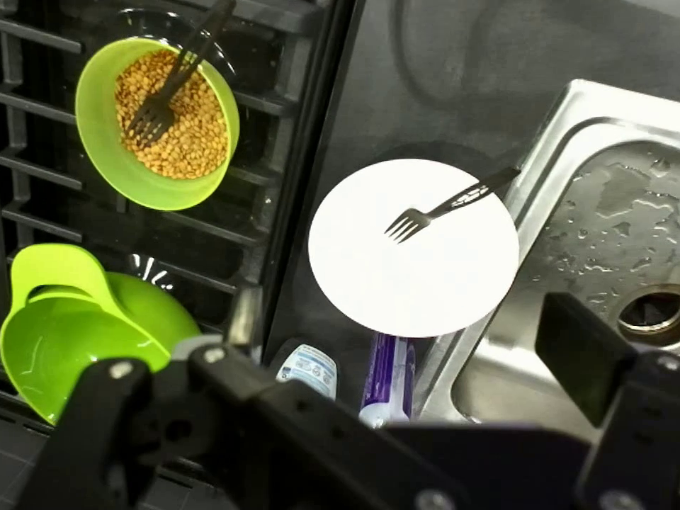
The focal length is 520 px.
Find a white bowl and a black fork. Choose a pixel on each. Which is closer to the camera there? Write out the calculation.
White bowl: pixel (379, 283), depth ≈ 50.9 cm
Black fork: pixel (453, 202), depth ≈ 43.0 cm
Comparison: 43.0 < 50.9
Closer: black fork
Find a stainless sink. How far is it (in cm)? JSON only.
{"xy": [641, 110], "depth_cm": 41.5}
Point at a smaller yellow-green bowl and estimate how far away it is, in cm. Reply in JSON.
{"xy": [99, 127], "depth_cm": 39.0}
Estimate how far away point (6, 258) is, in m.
0.538
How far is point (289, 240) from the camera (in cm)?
53.8
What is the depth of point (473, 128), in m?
0.457
